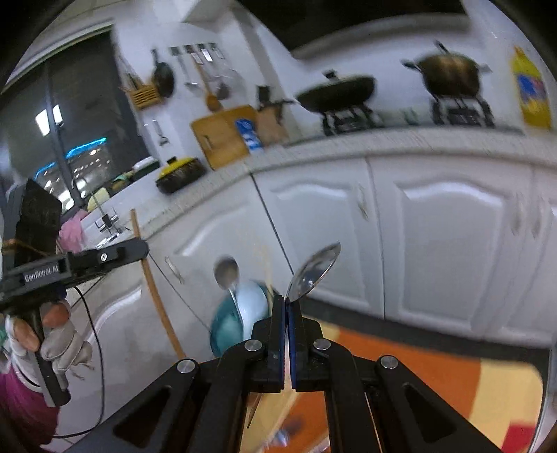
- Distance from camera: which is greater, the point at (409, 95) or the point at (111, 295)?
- the point at (409, 95)
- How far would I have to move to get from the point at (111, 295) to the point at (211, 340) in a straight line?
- approximately 43.1 centimeters
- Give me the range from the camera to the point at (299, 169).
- approximately 62.9 centimeters
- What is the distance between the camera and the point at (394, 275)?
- approximately 64.0 centimeters
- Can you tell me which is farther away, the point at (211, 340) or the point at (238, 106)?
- the point at (238, 106)
